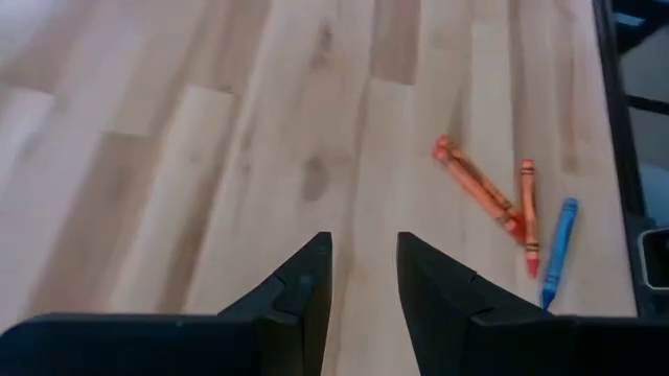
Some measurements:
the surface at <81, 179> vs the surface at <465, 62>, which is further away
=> The surface at <465, 62>.
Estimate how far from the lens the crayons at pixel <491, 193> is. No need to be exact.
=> 10 inches.
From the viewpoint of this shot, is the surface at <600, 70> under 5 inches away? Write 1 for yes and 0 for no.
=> 0
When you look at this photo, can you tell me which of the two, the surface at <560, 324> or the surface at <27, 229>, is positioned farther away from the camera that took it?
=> The surface at <27, 229>.
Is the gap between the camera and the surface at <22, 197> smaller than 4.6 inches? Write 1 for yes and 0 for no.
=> 0
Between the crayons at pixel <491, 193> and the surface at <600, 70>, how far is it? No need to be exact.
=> 8 inches.
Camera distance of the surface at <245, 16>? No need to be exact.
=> 11 inches.
